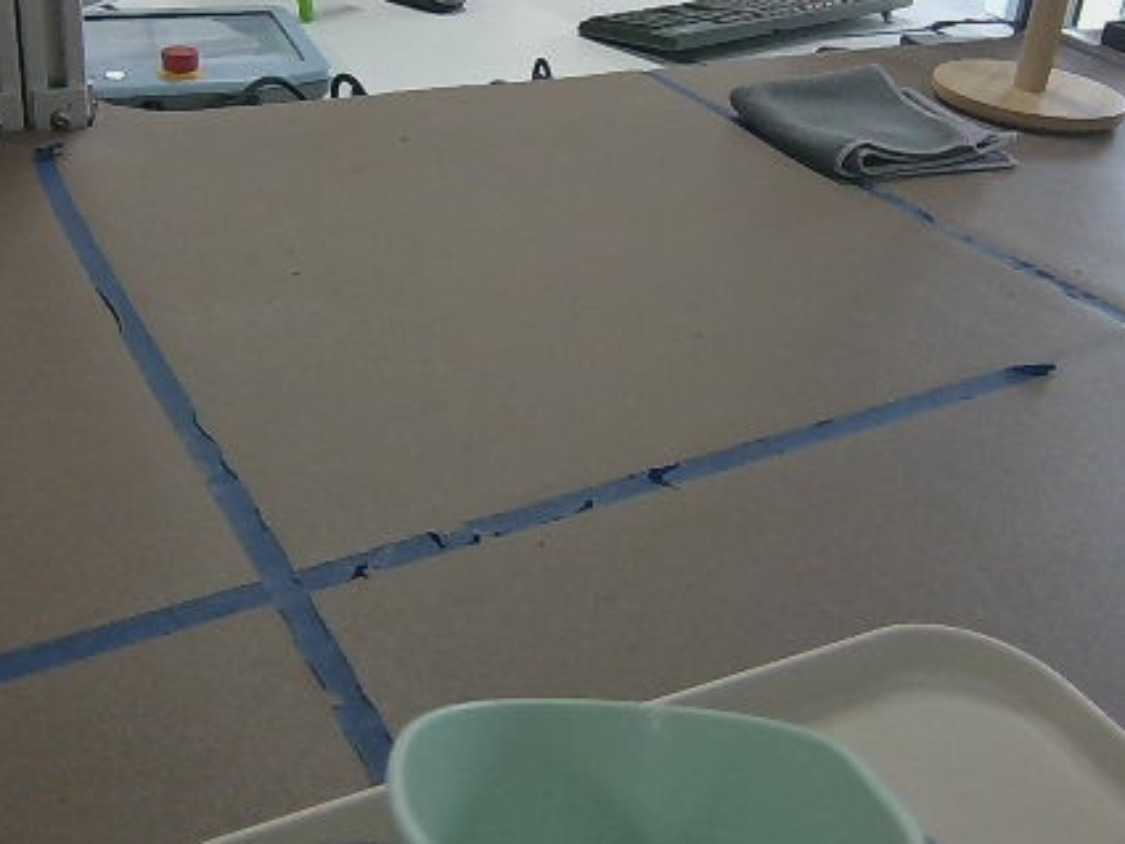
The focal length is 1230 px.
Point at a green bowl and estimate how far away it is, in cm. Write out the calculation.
Pixel: (498, 781)
Edge pixels: (387, 783), (880, 783)
Span in pixels = 880 - 387 = 493 px
Physical span ≈ 6.6 cm
Distance from the camera = focal length × physical span / span in pixels = 1230 × 6.6 / 493 = 16.5 cm
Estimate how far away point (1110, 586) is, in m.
0.37
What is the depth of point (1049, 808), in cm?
29.2
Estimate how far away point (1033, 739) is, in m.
0.31
